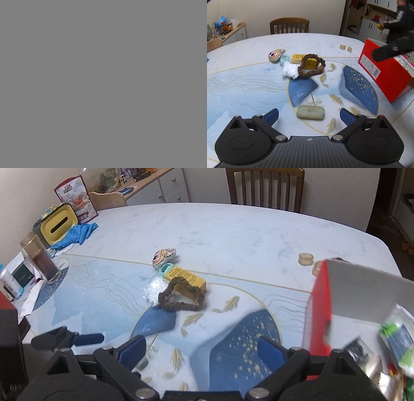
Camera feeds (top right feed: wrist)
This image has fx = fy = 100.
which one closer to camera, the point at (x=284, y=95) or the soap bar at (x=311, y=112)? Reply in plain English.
That would be the soap bar at (x=311, y=112).
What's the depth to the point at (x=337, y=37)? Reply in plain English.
I'd estimate 0.546 m.
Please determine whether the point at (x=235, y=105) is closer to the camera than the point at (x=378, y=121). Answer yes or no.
No.
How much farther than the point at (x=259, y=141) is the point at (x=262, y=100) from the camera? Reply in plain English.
0.141 m behind.
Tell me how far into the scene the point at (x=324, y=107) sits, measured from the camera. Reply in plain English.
0.197 m from the camera.
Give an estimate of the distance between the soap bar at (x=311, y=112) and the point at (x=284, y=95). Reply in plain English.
Straight line: 0.074 m.
